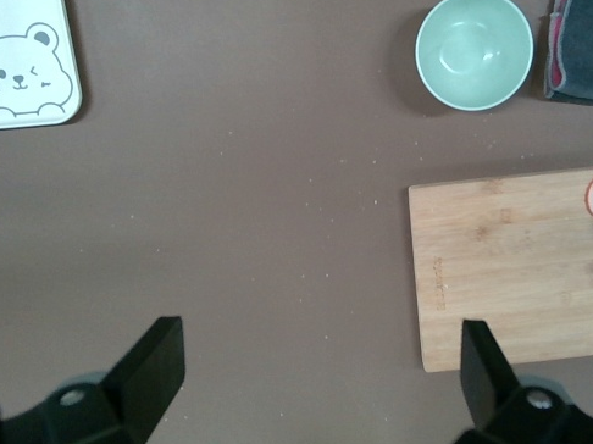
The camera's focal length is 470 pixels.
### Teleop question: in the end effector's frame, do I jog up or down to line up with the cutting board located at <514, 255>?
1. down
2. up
1

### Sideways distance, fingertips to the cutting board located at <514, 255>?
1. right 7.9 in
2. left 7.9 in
1

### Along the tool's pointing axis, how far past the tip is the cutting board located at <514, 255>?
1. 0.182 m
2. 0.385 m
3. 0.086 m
2

